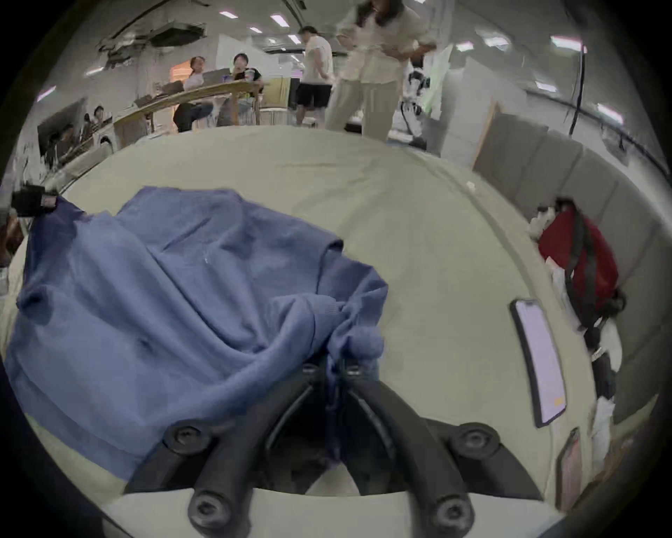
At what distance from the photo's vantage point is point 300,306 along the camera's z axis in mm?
110

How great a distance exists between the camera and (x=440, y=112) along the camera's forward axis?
2085 mm

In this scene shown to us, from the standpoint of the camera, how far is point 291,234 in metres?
0.160

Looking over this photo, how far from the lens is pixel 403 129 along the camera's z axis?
2.229m

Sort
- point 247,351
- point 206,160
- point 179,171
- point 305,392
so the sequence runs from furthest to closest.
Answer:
point 206,160, point 179,171, point 247,351, point 305,392

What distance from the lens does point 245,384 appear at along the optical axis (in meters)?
0.083

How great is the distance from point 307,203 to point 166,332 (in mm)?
209

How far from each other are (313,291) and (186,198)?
0.689 feet

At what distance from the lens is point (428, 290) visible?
0.590 feet

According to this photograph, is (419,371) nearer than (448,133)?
Yes

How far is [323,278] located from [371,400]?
9.6 centimetres

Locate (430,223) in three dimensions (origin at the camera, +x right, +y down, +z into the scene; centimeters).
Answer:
(13.8, -6.7, 26.7)

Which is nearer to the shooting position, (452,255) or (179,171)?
(452,255)

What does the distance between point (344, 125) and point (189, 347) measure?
4.596 feet

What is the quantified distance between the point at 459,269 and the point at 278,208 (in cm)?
23.1

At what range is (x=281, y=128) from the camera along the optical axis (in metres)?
0.618

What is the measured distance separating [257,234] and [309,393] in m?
0.137

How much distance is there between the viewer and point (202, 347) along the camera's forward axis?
0.101m

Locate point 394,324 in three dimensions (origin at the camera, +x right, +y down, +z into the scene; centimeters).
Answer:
(4.6, 4.4, 15.0)

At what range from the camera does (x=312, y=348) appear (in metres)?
0.103

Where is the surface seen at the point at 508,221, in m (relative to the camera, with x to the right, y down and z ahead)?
(0.437, -0.122, 0.372)

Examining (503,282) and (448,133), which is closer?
(503,282)

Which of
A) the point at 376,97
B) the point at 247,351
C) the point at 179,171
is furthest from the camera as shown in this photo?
the point at 376,97
